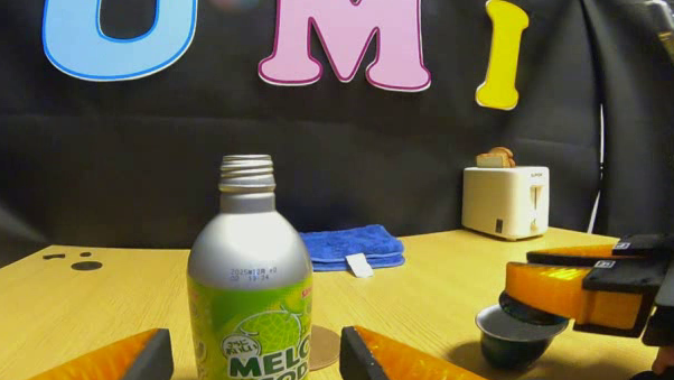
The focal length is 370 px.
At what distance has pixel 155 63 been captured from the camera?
0.490m

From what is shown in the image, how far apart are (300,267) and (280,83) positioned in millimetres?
486

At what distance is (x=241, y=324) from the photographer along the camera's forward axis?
151mm

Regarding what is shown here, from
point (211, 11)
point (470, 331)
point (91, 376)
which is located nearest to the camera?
point (91, 376)

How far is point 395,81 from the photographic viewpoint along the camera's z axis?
0.656 meters

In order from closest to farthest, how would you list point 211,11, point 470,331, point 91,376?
point 91,376, point 470,331, point 211,11

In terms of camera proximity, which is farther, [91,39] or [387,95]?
[387,95]

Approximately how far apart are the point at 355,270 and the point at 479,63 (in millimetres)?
578

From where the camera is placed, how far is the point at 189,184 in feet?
1.875

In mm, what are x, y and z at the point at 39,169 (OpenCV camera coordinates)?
(-509, -32, 462)

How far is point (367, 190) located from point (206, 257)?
0.556 m

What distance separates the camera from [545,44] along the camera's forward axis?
73.3 cm

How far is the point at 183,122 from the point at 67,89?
219mm

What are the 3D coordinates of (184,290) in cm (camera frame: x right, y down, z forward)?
(-19.7, 15.8, 43.0)

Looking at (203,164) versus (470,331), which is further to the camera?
(203,164)

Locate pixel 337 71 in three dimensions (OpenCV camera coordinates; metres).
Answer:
(0.008, -0.238, 0.607)

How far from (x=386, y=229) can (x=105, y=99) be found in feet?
1.977

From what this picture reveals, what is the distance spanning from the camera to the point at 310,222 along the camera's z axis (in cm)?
66.6

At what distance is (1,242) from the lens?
0.442 meters

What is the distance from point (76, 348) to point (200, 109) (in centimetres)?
44.9

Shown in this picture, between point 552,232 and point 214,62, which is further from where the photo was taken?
point 552,232

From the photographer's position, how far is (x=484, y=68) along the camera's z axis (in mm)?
732

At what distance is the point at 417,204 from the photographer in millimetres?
753
